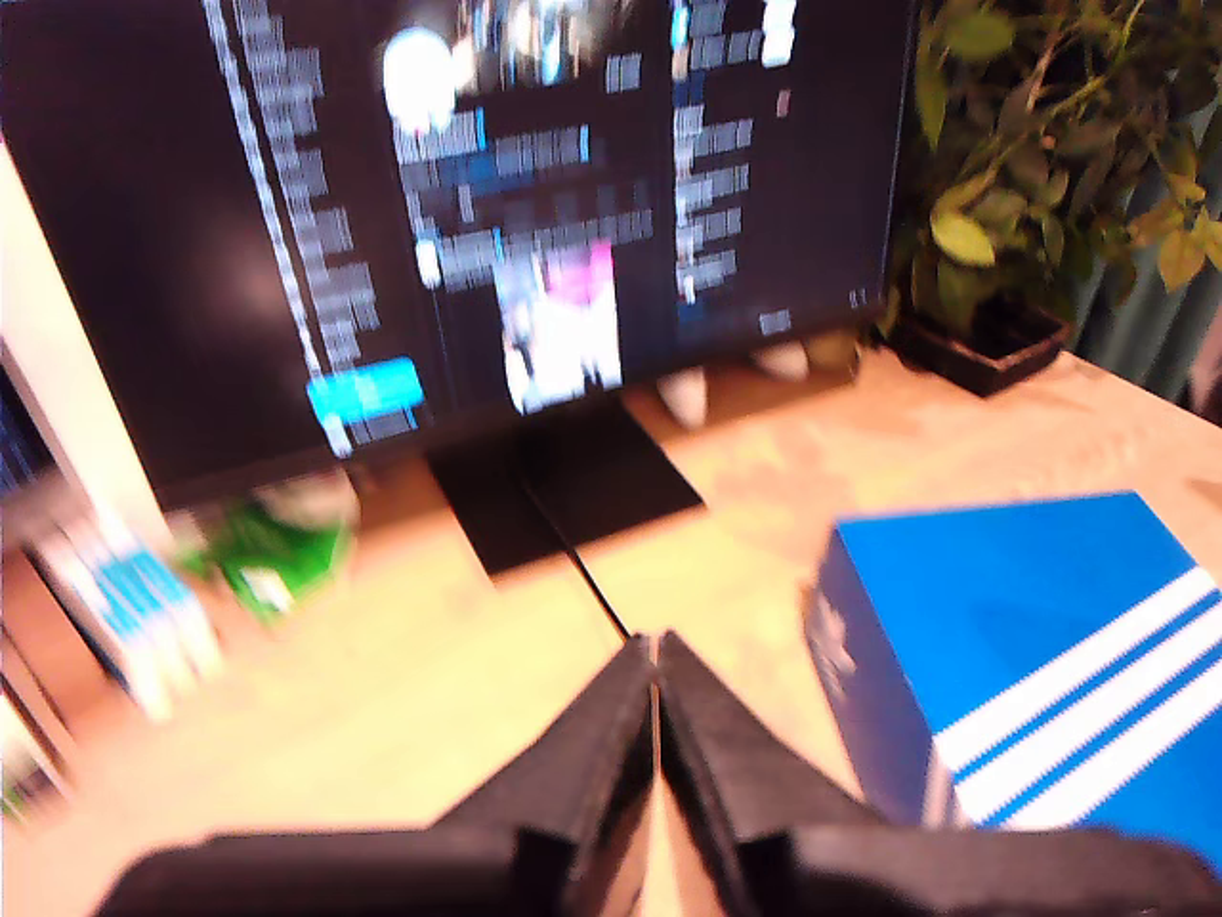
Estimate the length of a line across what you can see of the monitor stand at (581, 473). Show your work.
Physical size ≈ 18.1 cm
Edges: (457, 516), (659, 447)
Apparent size = √((659 - 457)² + (516 - 447)²) = 213 px
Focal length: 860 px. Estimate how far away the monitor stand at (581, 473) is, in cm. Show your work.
Distance = focal length × physical size / apparent size = 860 × 18.1 / 213 = 73.1 cm
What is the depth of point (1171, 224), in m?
0.73
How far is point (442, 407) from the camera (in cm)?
56.0
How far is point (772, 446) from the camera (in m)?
0.76
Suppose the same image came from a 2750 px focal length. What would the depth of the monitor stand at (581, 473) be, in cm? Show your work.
Distance = focal length × physical size / apparent size = 2750 × 18.1 / 213 = 233.7 cm
